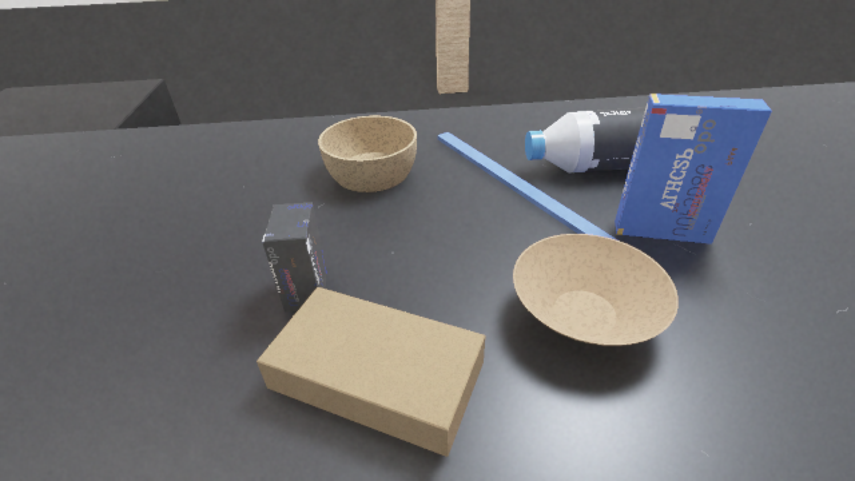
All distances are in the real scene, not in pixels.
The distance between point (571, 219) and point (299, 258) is 24.9 centimeters.
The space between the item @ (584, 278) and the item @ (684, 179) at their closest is 5.3 centimeters.
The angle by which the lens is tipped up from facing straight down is 51°.
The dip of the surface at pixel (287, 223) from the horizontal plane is 0°.
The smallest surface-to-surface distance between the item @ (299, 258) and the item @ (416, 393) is 0.5 centimeters.
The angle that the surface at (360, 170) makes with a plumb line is 5°.
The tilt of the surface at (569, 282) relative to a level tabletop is 40°.
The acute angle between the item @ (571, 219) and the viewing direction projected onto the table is 32°.
